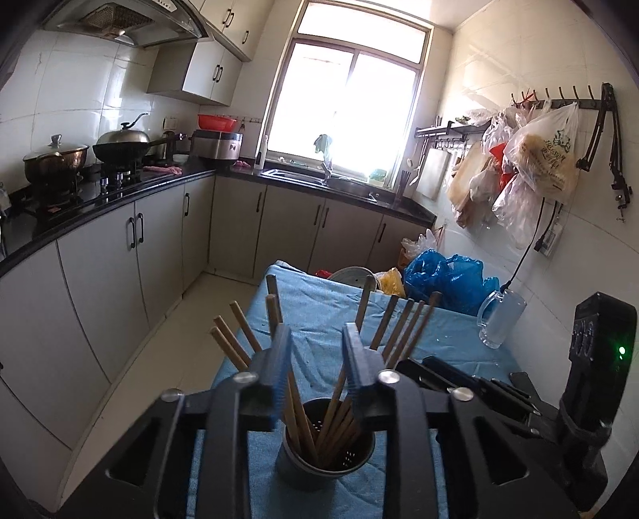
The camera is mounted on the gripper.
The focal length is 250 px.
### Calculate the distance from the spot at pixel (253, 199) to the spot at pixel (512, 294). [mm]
approx. 1388 mm

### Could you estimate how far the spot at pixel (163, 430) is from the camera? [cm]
approx. 4.8 cm

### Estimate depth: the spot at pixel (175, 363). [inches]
approx. 38.0 in

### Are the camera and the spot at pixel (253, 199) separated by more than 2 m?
no

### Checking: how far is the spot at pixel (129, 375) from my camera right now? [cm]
approx. 79.9 cm

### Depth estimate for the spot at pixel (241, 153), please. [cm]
approx. 177.6 cm

